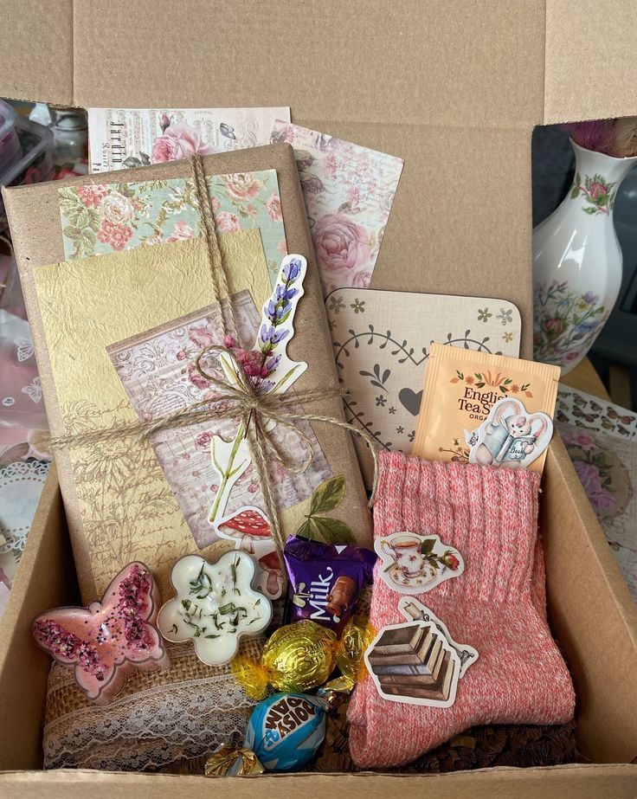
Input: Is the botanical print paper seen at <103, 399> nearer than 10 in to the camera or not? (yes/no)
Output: No
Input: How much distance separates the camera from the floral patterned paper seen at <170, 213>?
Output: The depth is 18.4 in.
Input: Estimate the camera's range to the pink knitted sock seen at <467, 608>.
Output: The depth is 18.2 in.
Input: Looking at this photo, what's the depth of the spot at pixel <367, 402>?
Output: 19.9 in from the camera.
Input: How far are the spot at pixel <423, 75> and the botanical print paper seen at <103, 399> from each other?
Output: Around 9.0 in.
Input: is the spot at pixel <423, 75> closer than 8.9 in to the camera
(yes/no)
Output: No
